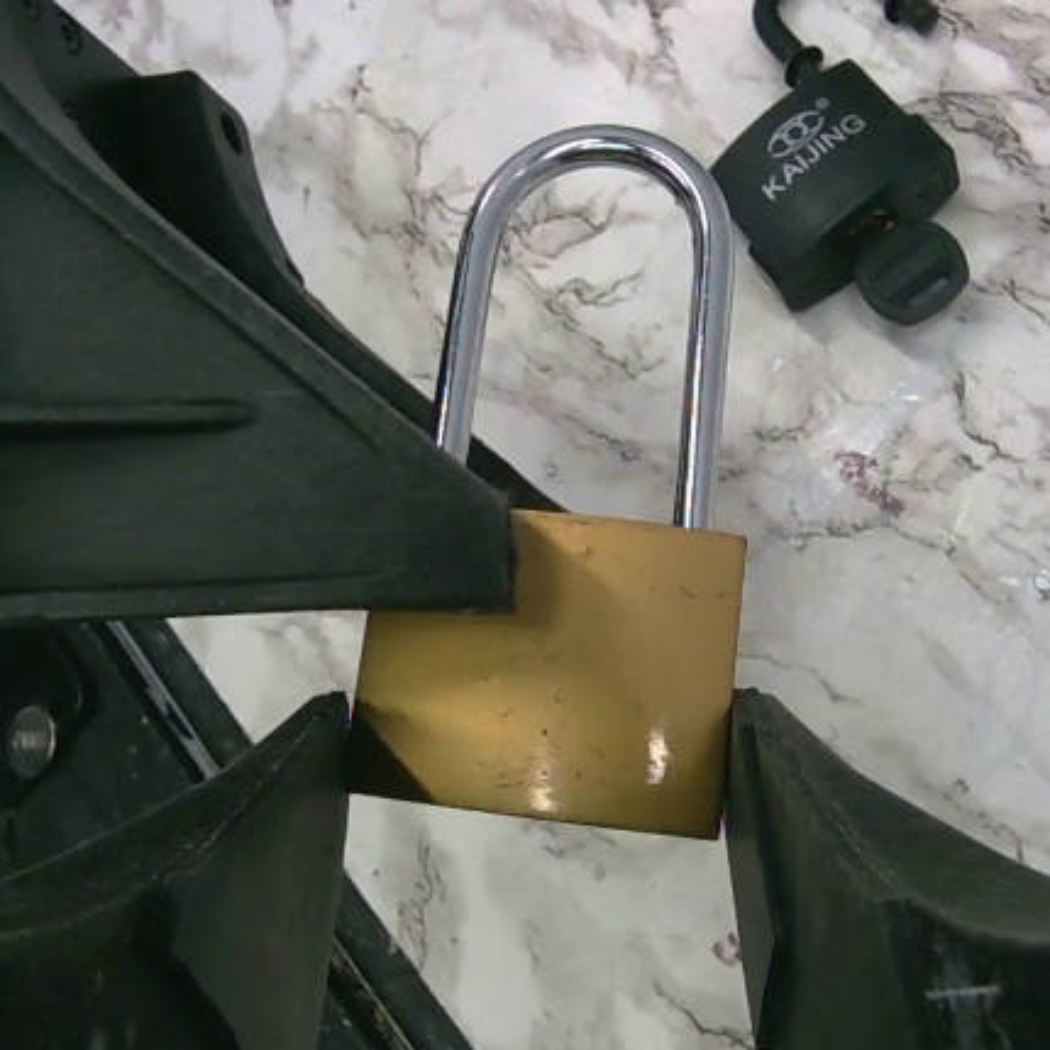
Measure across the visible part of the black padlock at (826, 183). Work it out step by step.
Physical size ≈ 5.5 cm
Endpoints: (760, 265), (893, 103)
Size in the image = √((893 - 760)² + (265 - 103)²) = 210 px
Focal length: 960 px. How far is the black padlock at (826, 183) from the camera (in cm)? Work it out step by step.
Distance = focal length × physical size / size in the image = 960 × 5.5 / 210 = 25.1 cm
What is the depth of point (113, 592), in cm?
11.2
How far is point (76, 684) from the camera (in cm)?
39.4
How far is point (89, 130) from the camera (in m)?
0.16
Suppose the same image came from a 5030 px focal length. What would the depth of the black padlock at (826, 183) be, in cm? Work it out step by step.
Distance = focal length × physical size / size in the image = 5030 × 5.5 / 210 = 131.7 cm
